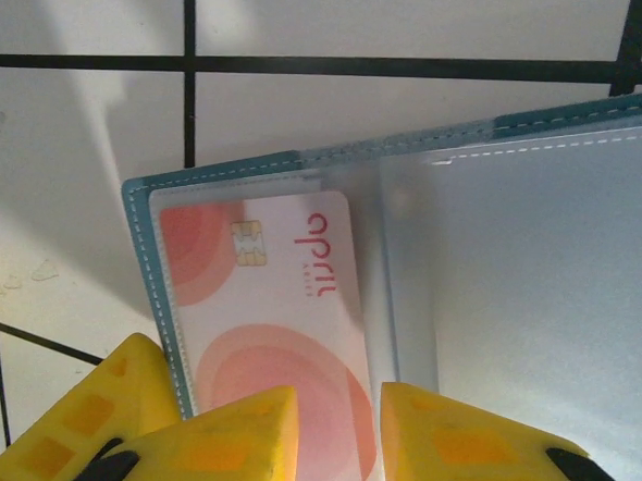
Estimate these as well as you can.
3D distance between the card holder at (503, 254) and the red-pink credit card at (274, 309) (cm): 6
lens-to-surface at (341, 418) distance (cm): 11
distance camera to the card holder at (503, 254) (cm): 9
the surface at (170, 408) behind the surface at (407, 442) (depth) (cm): 5
depth to the red-pink credit card at (274, 309) (cm): 11
the surface at (513, 212) camera range (cm): 8
depth reading for the surface at (541, 54) (cm): 8
the surface at (534, 111) to the surface at (513, 212) dist (cm): 2
